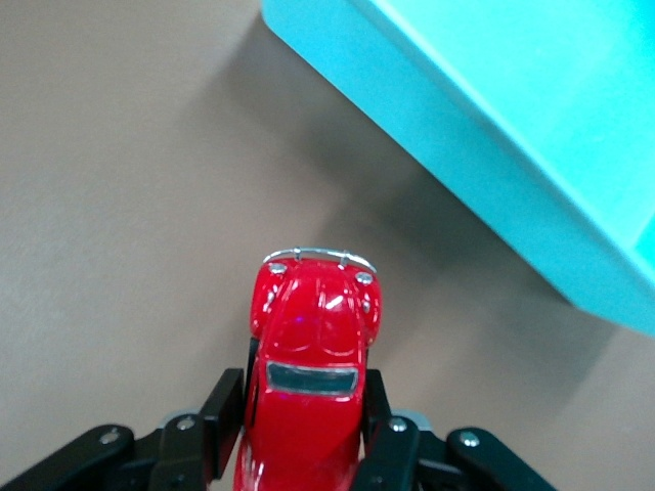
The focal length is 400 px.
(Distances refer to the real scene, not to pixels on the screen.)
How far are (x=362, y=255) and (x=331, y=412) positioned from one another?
130 millimetres

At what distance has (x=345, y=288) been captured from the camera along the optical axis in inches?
5.19

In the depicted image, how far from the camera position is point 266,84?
221 mm

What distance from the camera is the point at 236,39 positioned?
0.216 m

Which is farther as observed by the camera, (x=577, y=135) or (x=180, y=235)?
(x=577, y=135)

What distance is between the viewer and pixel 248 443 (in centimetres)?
12.7

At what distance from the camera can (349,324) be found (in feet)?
0.420

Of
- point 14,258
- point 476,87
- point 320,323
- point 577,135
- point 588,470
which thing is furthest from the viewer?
point 588,470

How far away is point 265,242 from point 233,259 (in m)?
0.020

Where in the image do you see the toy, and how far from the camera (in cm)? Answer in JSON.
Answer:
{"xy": [312, 377], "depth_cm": 12.4}

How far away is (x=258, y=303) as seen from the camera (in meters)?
0.135

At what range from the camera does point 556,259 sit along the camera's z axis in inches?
9.31

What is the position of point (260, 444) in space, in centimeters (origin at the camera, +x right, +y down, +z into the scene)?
(-2.2, 6.2, 12.4)

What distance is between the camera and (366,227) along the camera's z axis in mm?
243

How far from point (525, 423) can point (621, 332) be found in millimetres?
104

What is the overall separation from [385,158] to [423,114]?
0.060m

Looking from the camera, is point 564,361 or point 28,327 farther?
point 564,361

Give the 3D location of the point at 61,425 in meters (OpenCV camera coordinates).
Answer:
(-0.144, 0.096, 0.210)
